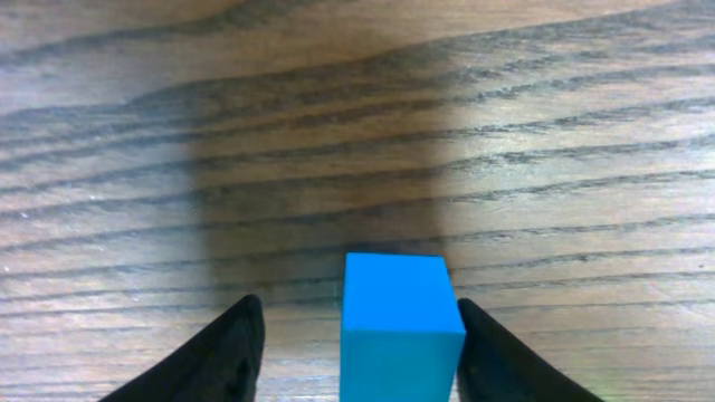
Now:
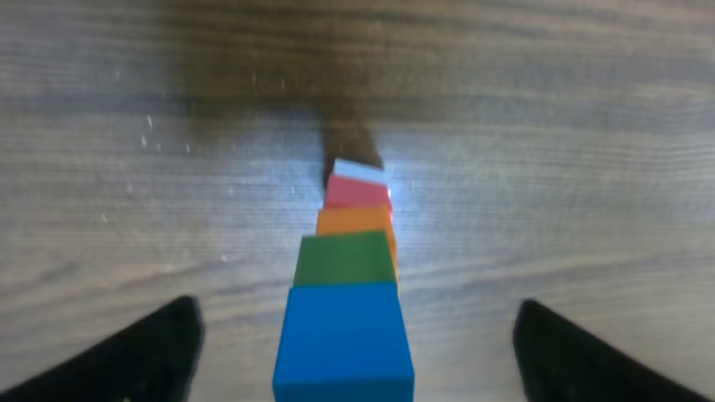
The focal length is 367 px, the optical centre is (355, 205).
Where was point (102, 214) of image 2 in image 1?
out of view
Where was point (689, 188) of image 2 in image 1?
out of view
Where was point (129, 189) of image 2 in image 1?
out of view
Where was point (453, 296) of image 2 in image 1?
[123, 140]
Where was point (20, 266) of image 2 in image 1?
out of view
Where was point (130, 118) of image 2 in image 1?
out of view
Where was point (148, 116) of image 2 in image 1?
out of view
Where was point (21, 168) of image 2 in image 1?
out of view
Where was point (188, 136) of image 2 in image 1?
out of view
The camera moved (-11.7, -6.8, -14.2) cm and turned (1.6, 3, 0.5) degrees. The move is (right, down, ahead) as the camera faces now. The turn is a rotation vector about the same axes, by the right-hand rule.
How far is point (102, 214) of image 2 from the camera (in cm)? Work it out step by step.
In image 1: out of view, so can't triangulate
Estimated depth ≈ 19.0 cm
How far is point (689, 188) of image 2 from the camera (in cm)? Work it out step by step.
In image 1: out of view, so can't triangulate
Estimated depth ≈ 19.8 cm
